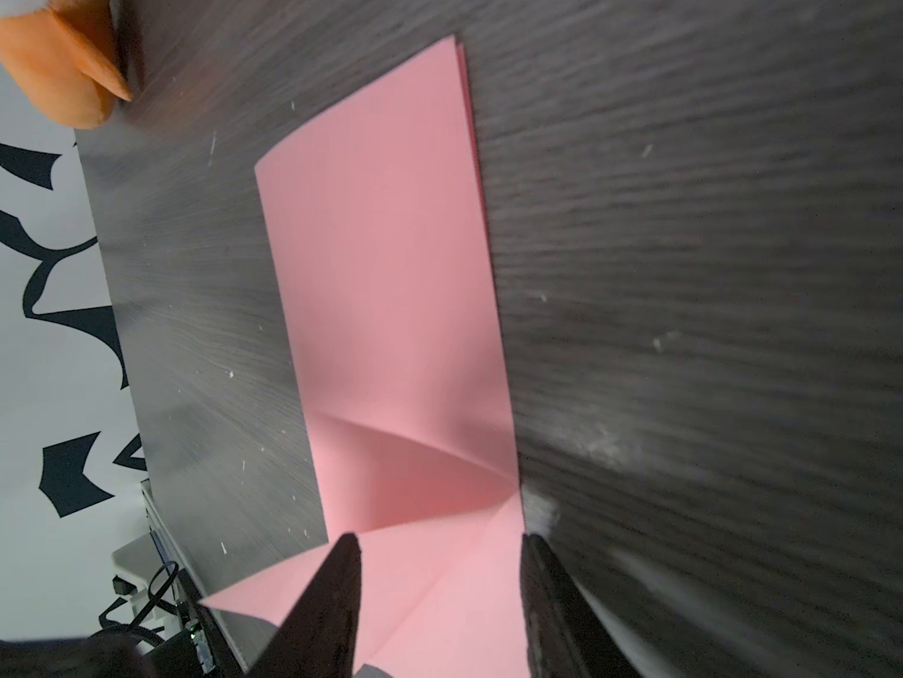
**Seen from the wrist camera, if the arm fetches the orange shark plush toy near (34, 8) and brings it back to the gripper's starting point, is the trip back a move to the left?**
no

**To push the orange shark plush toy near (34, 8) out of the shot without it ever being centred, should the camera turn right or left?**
right

